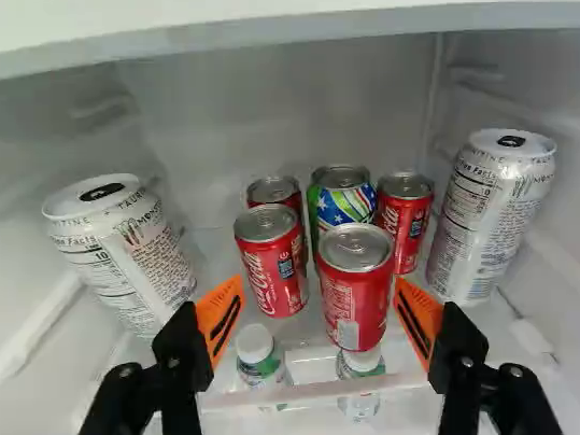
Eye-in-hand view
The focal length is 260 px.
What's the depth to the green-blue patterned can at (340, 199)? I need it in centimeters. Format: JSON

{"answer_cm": 22.1}

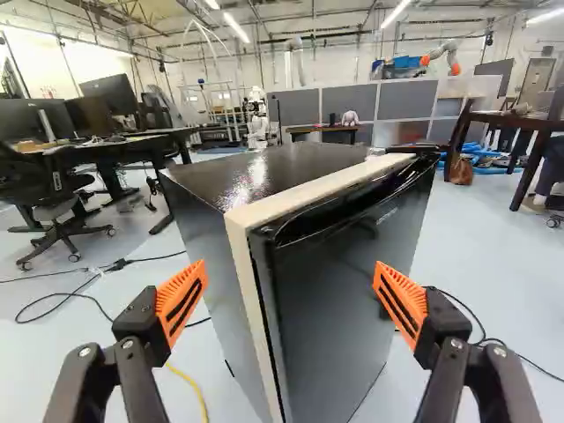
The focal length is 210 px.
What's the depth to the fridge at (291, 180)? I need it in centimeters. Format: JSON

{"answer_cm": 33.6}

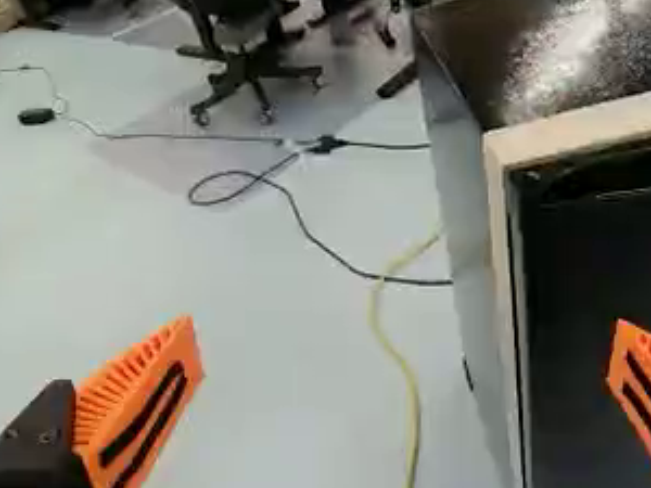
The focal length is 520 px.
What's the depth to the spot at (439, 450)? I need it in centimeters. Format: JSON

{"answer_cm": 101.5}

